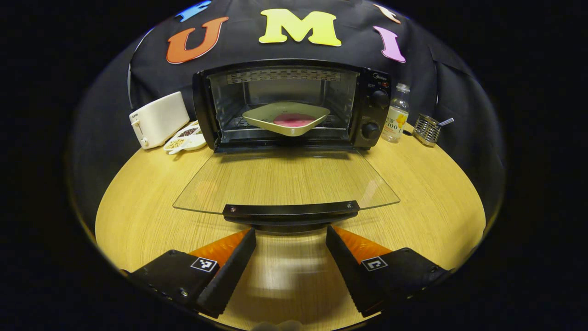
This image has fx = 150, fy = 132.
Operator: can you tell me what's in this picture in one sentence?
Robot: a wide-angle view from a gripper with black and orange fingers, facing an open toaster oven with a tray in it on a wooden table, with a white appliance, a bottle and a metal holder around it and colorful letters on a dark cloth behind.
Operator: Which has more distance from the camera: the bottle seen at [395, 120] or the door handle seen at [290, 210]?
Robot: the bottle
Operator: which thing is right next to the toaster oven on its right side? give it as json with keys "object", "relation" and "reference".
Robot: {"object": "clear bottle", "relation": "next to", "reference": "toaster oven"}
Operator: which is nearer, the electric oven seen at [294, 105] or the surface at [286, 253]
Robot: the surface at [286, 253]
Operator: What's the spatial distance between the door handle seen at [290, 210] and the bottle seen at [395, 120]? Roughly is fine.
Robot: 34 cm
